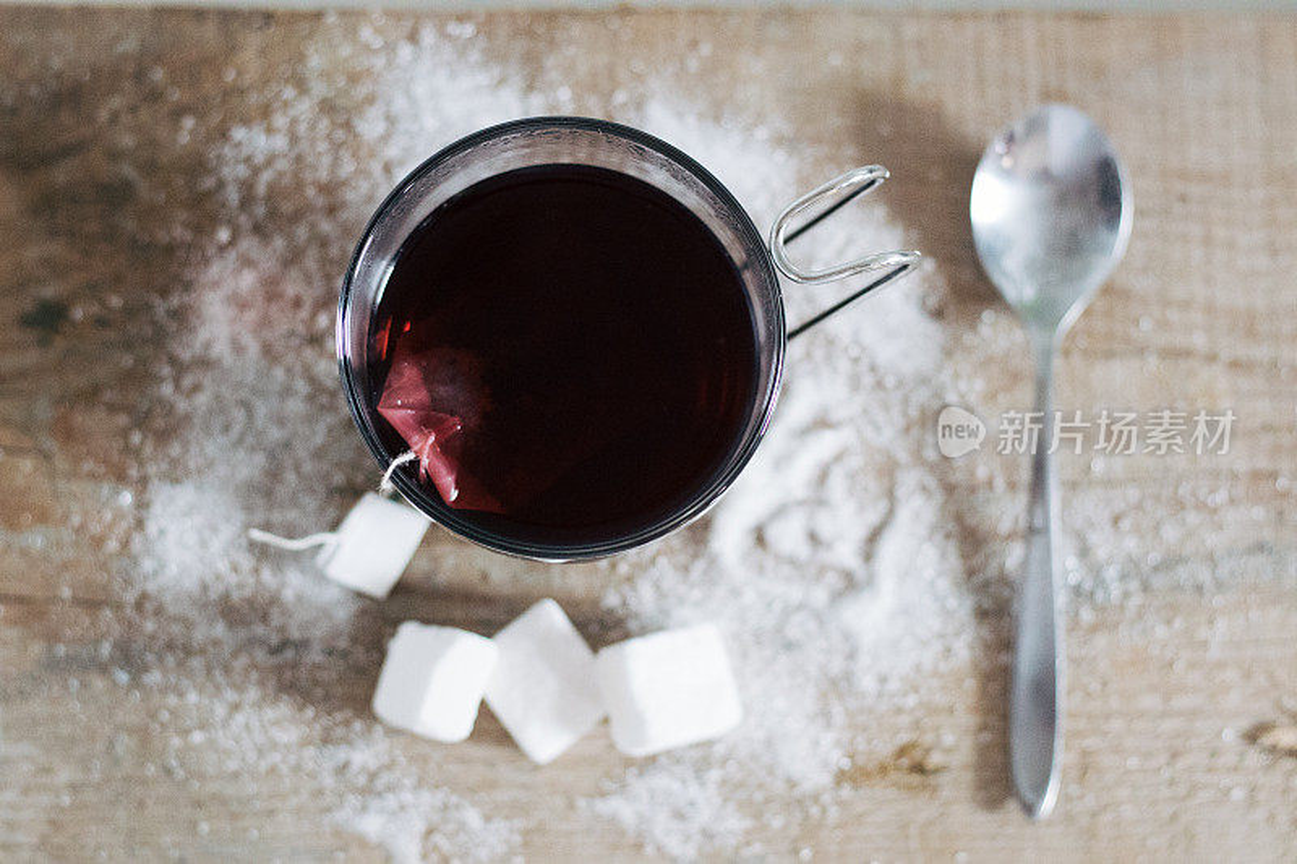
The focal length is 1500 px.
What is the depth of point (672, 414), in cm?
24.9
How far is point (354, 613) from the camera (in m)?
0.295
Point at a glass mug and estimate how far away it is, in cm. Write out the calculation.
Pixel: (659, 175)
Edges: (338, 331), (916, 253)
Size in pixels = √((916 − 338)² + (331 − 253)²) = 583 px
Physical size ≈ 9.8 cm
Distance = focal length × physical size / size in pixels = 1500 × 9.8 / 583 = 25.2 cm
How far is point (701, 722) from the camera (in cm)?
28.9
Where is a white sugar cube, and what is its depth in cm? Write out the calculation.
Pixel: (543, 683)
Edges: (537, 603), (552, 761)
Size in pixels = √((552 − 537)² + (761 − 603)²) = 159 px
Physical size ≈ 3.0 cm
Distance = focal length × physical size / size in pixels = 1500 × 3.0 / 159 = 28.3 cm
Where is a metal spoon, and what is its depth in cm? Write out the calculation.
Pixel: (1048, 290)
Edges: (1033, 816), (1053, 106)
Size in pixels = √((1053 − 1033)² + (816 − 106)²) = 710 px
Physical size ≈ 14.0 cm
Distance = focal length × physical size / size in pixels = 1500 × 14.0 / 710 = 29.6 cm
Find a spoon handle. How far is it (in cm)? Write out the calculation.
Pixel: (1038, 626)
Edges: (1035, 817), (1044, 337)
Size in pixels = √((1044 − 1035)² + (817 − 337)²) = 480 px
Physical size ≈ 9.4 cm
Distance = focal length × physical size / size in pixels = 1500 × 9.4 / 480 = 29.4 cm
